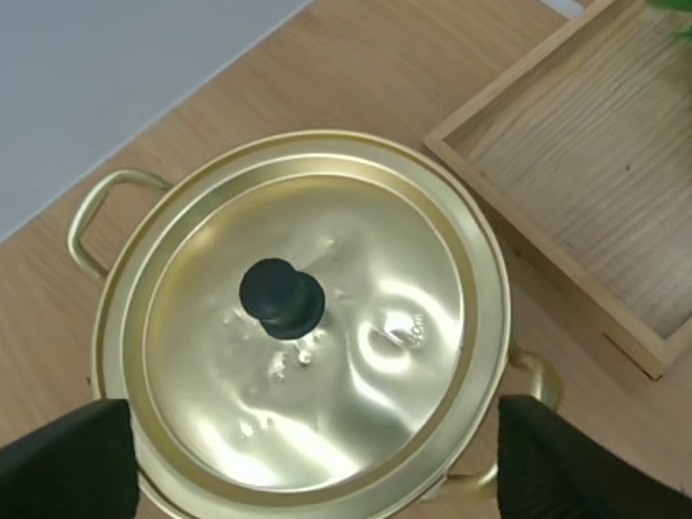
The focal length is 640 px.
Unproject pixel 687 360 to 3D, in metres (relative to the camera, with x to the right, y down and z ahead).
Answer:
(0.154, 0.045, 0.279)

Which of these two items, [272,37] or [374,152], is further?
[272,37]

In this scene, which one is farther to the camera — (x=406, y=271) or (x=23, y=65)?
(x=23, y=65)

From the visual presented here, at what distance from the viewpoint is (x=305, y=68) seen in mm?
399

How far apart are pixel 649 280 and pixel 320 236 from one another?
6.06 inches

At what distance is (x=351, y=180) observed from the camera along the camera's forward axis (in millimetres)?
278

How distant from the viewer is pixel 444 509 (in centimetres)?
28.0

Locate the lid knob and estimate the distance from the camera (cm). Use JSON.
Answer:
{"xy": [280, 297], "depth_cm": 22.9}

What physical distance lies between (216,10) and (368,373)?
0.252m

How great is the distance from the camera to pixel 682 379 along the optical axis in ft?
0.907

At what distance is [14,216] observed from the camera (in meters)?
0.394

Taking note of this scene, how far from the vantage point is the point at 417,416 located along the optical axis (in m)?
0.230

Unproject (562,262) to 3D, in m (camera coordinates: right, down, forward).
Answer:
(0.099, 0.002, 0.287)

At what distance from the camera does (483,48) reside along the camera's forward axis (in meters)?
0.373

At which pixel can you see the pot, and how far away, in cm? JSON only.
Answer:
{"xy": [112, 368], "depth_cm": 26.4}

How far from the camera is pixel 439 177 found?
0.264 m

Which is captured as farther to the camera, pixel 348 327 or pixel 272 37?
pixel 272 37

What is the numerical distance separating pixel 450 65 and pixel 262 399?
232 millimetres
